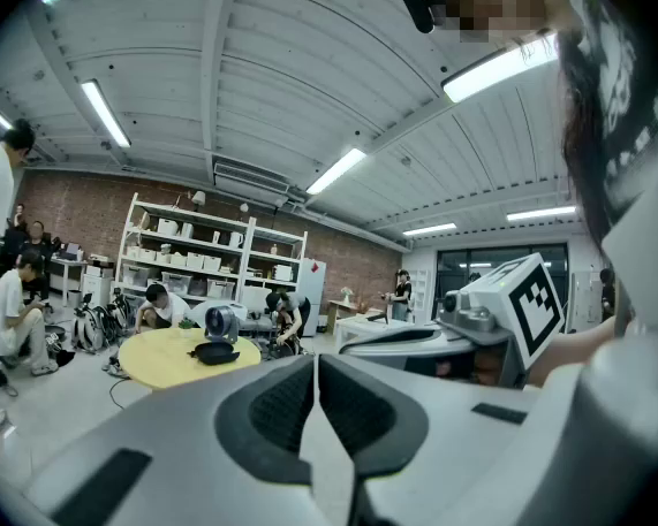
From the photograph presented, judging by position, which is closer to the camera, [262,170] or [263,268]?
[262,170]

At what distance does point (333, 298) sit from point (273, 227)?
7.077ft

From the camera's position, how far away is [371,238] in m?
4.585

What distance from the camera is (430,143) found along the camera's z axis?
173.4 centimetres

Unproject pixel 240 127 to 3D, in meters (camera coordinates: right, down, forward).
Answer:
(-1.099, -1.772, 1.755)

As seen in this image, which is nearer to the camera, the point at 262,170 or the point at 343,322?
the point at 343,322

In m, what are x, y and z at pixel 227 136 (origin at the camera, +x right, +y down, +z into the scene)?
(-1.367, -1.791, 1.892)

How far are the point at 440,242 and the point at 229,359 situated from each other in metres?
5.576

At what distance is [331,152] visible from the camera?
7.268ft

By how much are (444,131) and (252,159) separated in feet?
8.766

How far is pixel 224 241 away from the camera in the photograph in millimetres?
2460

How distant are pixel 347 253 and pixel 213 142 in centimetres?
361.7

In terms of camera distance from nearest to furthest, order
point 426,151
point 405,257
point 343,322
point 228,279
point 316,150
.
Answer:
point 343,322, point 426,151, point 316,150, point 228,279, point 405,257

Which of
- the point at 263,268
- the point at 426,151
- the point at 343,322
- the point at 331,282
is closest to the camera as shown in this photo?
the point at 343,322

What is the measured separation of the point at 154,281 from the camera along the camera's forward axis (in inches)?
71.94

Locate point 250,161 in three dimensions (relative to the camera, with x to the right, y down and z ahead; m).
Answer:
(-1.250, -1.680, 2.467)

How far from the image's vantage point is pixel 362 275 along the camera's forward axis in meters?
4.673

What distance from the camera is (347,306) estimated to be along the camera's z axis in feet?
10.716

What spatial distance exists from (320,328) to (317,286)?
3.734 ft

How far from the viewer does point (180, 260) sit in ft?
6.608

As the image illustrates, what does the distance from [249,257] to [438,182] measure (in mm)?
3486

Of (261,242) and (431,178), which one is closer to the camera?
(431,178)

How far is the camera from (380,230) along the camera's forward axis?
16.295 feet
